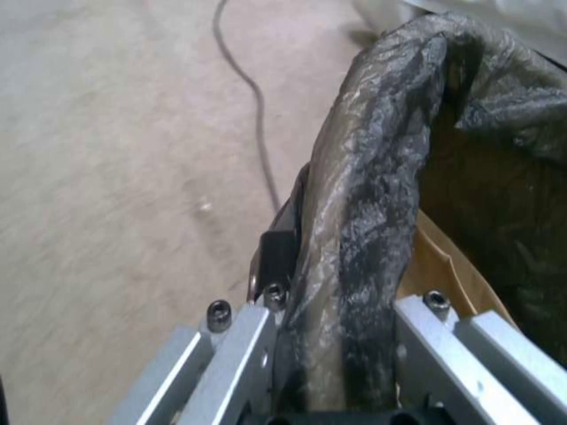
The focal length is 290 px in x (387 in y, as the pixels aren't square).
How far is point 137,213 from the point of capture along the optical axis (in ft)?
1.493

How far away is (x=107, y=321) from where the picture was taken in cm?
37.7

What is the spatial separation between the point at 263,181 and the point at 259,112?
14.9 centimetres

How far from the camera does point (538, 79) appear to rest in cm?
13.9

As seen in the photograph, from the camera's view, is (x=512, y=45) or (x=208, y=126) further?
(x=208, y=126)

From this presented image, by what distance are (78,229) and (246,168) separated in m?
0.277

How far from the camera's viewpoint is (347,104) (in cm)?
11.9

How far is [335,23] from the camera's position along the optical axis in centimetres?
83.7

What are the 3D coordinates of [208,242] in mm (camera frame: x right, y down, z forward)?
(-118, 31, 455)

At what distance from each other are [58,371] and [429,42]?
0.445 metres

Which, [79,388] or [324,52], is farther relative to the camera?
[324,52]

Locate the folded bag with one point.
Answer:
(366,195)

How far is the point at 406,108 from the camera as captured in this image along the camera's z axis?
0.119 metres

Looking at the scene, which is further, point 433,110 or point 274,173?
point 274,173

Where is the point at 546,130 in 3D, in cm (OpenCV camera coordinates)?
(12.9, -3.2, 14.0)

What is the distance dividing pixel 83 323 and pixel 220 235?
0.201m

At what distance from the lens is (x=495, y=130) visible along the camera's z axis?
0.467ft

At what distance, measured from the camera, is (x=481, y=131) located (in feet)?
0.471
